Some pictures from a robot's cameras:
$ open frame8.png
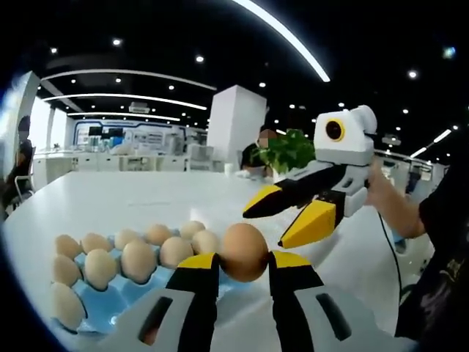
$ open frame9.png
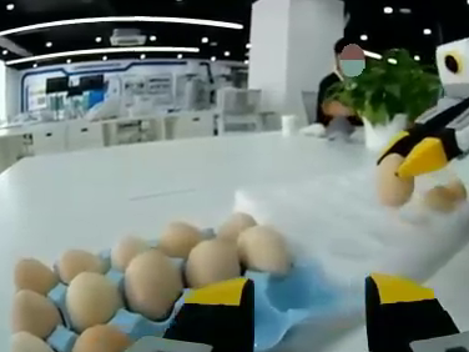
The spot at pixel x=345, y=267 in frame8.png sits 0.20 metres from the camera.
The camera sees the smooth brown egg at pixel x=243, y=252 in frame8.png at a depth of 0.10 metres.
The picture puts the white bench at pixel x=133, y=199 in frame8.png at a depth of 0.40 metres.
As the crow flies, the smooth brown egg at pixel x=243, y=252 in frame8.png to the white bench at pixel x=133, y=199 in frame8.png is 0.45 metres.
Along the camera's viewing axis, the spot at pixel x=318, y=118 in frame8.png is 0.17 metres out.
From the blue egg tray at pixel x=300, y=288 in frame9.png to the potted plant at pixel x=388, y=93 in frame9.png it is 0.67 metres.
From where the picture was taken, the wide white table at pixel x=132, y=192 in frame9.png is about 0.47 metres away.
